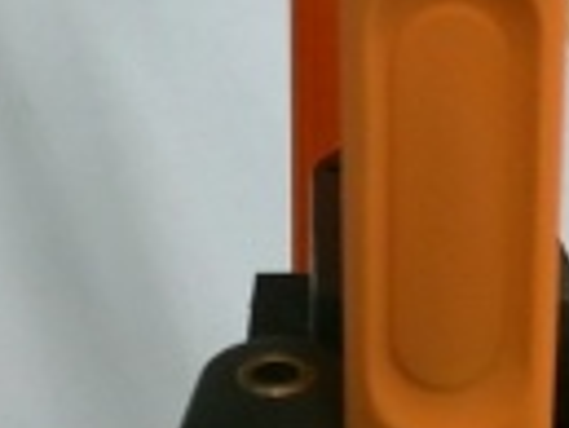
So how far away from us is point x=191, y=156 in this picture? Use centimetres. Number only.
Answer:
27.9
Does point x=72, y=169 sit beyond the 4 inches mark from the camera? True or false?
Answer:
True
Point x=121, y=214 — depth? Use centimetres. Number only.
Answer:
25.3
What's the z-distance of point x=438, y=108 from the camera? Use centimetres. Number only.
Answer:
5.5
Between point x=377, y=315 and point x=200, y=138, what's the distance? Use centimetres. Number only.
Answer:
22.9
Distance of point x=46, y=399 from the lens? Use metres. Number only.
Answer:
0.211
